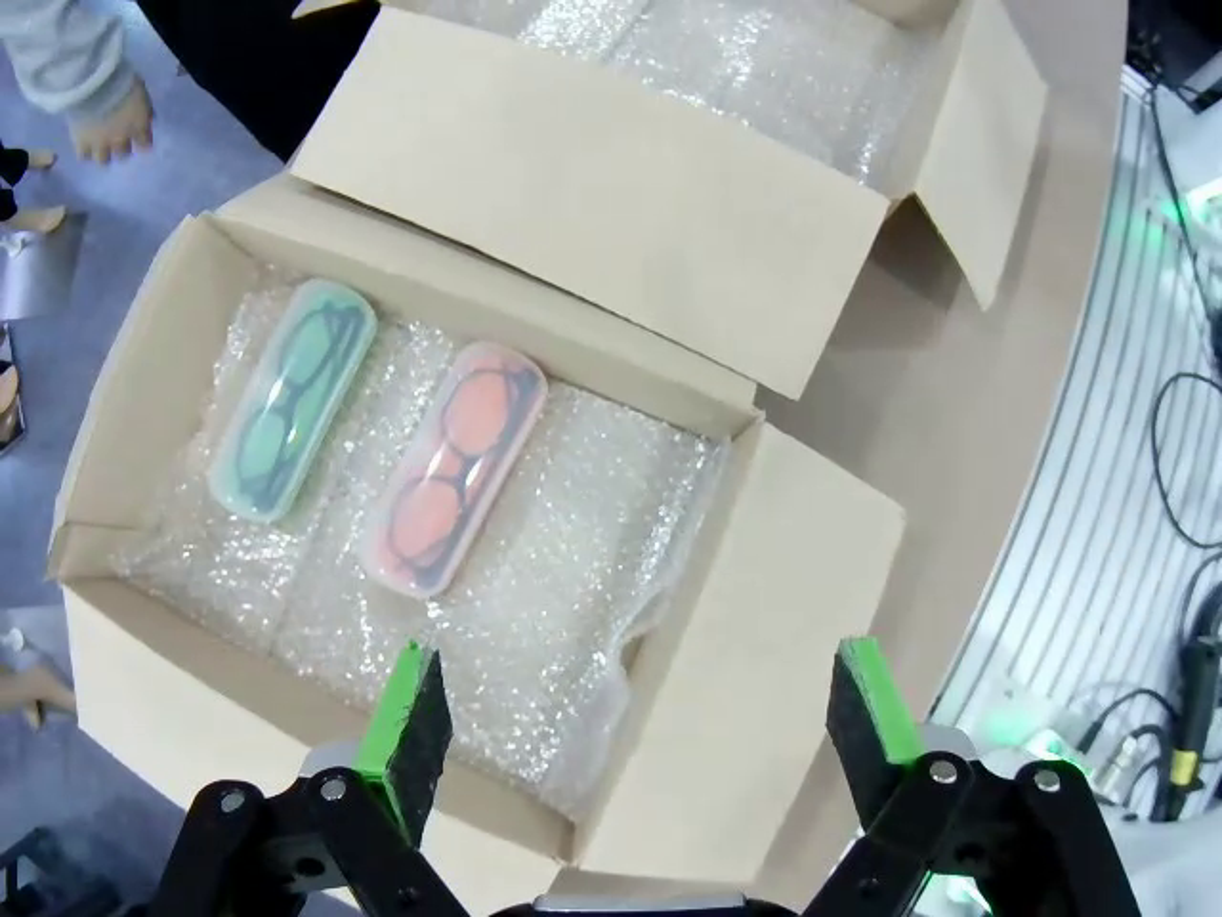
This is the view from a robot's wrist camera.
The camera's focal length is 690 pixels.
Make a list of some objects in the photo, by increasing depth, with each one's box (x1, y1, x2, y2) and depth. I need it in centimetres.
1. cardboard box: [50, 176, 903, 913]; 34.0 cm
2. cardboard box: [294, 0, 1046, 397]; 36.0 cm
3. clear bubble wrap: [115, 271, 724, 820]; 42.5 cm
4. green glasses case: [208, 279, 376, 522]; 42.7 cm
5. clear bubble wrap: [422, 0, 939, 185]; 45.1 cm

